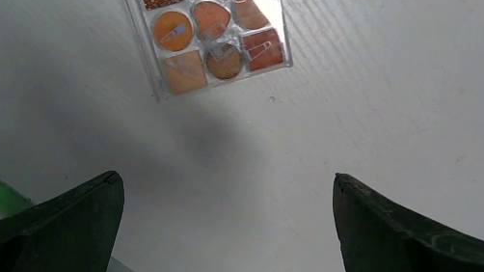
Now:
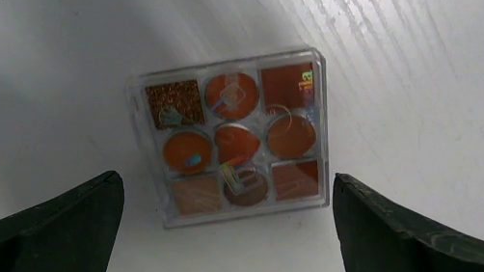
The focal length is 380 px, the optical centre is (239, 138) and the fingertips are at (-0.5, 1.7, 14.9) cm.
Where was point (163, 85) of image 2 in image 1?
out of view
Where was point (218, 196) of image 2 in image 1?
[202, 70]
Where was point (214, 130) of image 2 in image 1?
[193, 6]
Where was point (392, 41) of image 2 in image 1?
out of view
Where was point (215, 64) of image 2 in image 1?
out of view
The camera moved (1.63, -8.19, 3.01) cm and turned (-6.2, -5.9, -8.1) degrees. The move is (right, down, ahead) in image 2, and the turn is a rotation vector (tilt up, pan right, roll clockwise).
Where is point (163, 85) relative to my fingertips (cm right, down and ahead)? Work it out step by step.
Same point in image 1: out of view, so can't triangulate
Depth by eye: about 13.7 cm
Right of the camera = (x - centre x) * depth / focal length = (163 - 239) * 13.7 / 380 = -2.7 cm
Down from the camera = (y - centre y) * depth / focal length = (85 - 138) * 13.7 / 380 = -1.9 cm
Offset = (right, down, depth) - fingertips = (-2.7, -1.9, 13.7) - (-0.5, 1.7, 14.9) = (-2.2, -3.6, -1.2) cm
Would closing now pinch that exact spot? no
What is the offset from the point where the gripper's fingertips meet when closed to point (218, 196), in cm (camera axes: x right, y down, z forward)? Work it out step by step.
Same point in image 1: (202, 70)
Lens distortion: small
Without the rotation = (202, 70) rotated by (6.2, 5.9, 8.1) degrees = (254, 25)
Parallax in y = 25 - 196 = -171 px
Pixels from centre = 25 - 138 = -113 px
Depth = (focal length * move down - pixels from centre * move ahead) / parallax = (380 * (-8.19) - (-113) * 3.01) / (-171) = (-3112.2 - (-340.13)) / (-171) = -2772.07 / (-171) = 16.2 cm
Right of the camera = (x - centre x) * depth / focal length = (218 - 239) * 16.2 / 380 = -0.9 cm
Down from the camera = (y - centre y) * depth / focal length = (196 - 138) * 16.2 / 380 = 2.5 cm
Offset = (right, down, depth) - fingertips = (-0.9, 2.5, 16.2) - (-0.5, 1.7, 14.9) = (-0.4, 0.8, 1.3) cm
Would closing now pinch that exact spot? maybe
